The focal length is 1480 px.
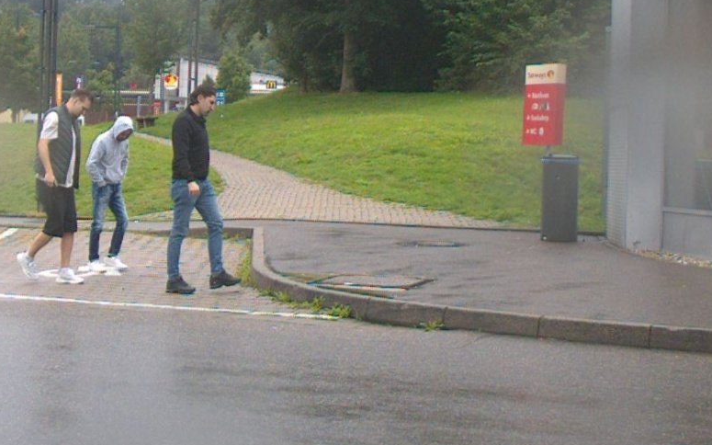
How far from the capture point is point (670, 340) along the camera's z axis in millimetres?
10633

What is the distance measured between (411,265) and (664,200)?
423 centimetres

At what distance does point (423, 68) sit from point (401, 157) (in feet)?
70.4

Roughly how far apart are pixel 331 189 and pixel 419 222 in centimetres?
558

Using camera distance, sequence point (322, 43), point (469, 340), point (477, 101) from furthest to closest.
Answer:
point (322, 43), point (477, 101), point (469, 340)

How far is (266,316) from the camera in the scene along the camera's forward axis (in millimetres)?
11906

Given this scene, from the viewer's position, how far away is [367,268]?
47.0 ft

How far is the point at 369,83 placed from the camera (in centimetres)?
5106

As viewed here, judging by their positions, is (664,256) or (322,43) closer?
(664,256)

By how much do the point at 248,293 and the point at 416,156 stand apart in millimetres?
15611

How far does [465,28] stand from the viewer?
4235 centimetres

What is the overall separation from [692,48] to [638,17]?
679 mm

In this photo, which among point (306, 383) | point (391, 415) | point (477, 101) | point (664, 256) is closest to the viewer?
point (391, 415)

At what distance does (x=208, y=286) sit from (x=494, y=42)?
28.7 metres

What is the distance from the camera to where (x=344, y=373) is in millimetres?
9181

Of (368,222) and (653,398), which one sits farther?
(368,222)

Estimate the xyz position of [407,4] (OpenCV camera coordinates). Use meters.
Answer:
(1.64, -6.56, 47.02)

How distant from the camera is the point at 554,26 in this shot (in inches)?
1622

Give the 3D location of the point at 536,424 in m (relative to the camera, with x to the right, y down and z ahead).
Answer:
(0.93, 1.00, 8.05)

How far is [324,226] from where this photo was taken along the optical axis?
19.1 metres

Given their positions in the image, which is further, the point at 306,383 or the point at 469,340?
the point at 469,340

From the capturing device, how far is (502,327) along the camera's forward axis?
11209 mm

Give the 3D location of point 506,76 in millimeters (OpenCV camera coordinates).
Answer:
(4157, -3874, 41976)
